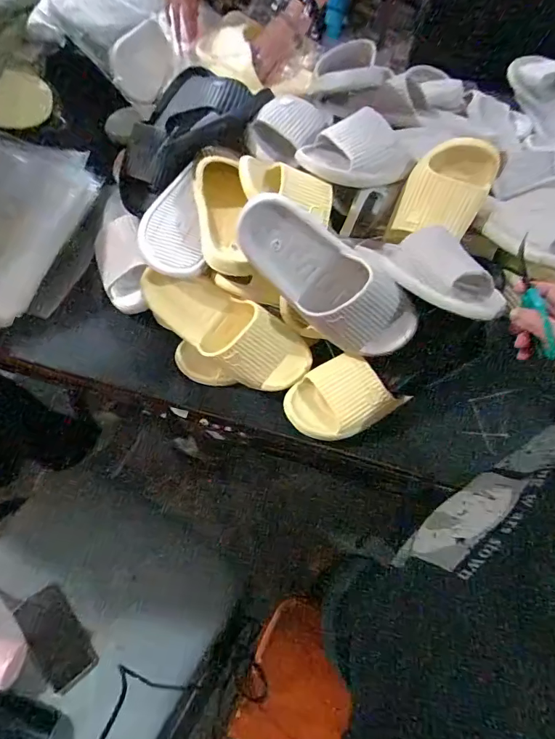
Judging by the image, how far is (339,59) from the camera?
0.74 meters

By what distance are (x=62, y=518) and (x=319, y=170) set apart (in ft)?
2.47

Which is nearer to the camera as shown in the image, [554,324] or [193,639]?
[554,324]

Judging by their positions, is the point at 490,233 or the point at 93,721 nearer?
the point at 490,233

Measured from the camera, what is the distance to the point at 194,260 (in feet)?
1.87

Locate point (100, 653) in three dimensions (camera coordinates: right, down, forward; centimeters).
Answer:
(-32.2, 51.8, 78.6)

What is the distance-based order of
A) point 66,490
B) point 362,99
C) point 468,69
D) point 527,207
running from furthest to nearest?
point 468,69 → point 66,490 → point 362,99 → point 527,207

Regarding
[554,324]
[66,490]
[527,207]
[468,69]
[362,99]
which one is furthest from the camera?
[468,69]

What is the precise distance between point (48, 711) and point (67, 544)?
10.43 inches

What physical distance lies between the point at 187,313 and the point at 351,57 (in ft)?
1.84

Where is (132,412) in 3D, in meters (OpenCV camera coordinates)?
(-0.264, 0.079, 0.784)

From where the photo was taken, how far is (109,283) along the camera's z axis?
68.9cm

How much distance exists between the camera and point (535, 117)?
877mm

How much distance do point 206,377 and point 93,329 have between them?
0.22 m

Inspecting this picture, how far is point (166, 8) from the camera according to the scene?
1109 mm

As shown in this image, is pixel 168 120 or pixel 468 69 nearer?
pixel 168 120

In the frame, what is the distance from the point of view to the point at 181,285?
59.7cm

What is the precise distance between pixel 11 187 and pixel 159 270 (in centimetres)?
42.5

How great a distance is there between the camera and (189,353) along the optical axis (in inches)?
25.64

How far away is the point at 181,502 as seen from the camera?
0.84 metres

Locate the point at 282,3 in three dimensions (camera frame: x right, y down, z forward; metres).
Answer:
(0.012, -0.832, 0.982)

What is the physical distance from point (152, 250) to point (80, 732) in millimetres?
811

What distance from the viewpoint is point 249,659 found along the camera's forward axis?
2.694 ft
